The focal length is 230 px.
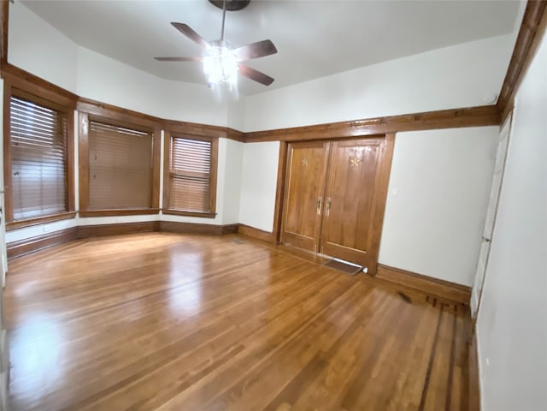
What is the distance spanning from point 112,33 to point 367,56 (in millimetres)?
3493

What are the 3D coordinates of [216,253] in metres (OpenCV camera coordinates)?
(-0.94, 0.78, 3.86)

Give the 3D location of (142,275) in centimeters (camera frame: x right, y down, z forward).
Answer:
(-159, 84, 283)

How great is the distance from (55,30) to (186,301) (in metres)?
4.01

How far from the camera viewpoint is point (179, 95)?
464 centimetres

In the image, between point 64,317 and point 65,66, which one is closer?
point 64,317

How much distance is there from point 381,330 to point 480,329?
727 mm

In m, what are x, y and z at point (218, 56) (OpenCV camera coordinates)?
(-0.55, -1.47, 2.32)

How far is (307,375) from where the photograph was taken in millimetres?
1568

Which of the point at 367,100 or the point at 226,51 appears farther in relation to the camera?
the point at 367,100

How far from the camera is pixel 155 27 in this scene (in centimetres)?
295

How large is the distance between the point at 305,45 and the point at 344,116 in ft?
3.84

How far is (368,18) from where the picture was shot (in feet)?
8.24

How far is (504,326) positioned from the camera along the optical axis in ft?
3.84

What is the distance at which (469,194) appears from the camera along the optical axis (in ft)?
8.84

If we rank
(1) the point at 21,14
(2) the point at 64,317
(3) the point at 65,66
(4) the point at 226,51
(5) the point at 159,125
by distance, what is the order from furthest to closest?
(5) the point at 159,125
(3) the point at 65,66
(1) the point at 21,14
(4) the point at 226,51
(2) the point at 64,317

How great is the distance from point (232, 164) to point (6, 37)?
335 centimetres

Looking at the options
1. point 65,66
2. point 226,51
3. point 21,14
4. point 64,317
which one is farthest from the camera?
point 65,66

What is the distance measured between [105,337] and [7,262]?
7.16ft

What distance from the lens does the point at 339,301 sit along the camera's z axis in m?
2.59

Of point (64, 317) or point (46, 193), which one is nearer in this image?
point (64, 317)

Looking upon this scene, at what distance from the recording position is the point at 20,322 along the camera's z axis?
6.04 ft

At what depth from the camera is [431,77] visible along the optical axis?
297 centimetres
